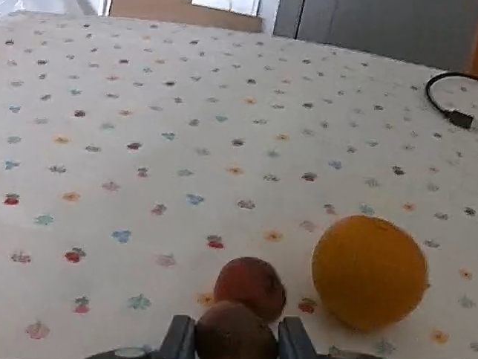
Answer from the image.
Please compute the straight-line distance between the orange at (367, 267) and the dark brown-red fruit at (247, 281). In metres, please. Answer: 0.041 metres
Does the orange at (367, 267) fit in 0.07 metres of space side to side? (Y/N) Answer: Y
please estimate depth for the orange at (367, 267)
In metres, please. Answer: 0.183 metres
